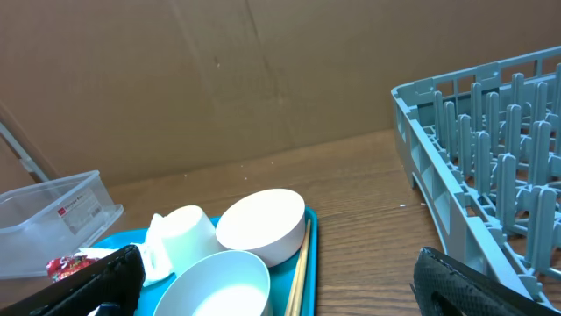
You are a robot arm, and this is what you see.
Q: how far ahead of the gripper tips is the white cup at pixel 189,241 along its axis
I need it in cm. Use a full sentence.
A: Moving straight along its axis, the tool tip reaches the level of the white cup at pixel 189,241 after 18.6 centimeters.
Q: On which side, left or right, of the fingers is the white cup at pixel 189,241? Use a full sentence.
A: Measured against the claw, the white cup at pixel 189,241 lies left.
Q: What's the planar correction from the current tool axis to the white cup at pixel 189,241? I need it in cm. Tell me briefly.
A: It's 10.4 centimeters left and 15.5 centimeters down.
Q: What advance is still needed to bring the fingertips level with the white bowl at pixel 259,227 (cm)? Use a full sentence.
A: Only counting the approach direction, the white bowl at pixel 259,227 is forward of the fingertip plane by 21.2 centimeters.
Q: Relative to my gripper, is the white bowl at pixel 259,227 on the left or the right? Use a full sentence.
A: Relative to the end effector, the white bowl at pixel 259,227 falls on the left.
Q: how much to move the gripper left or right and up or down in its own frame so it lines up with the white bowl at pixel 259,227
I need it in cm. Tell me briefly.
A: Shift 2.4 centimeters left and 15.4 centimeters down.
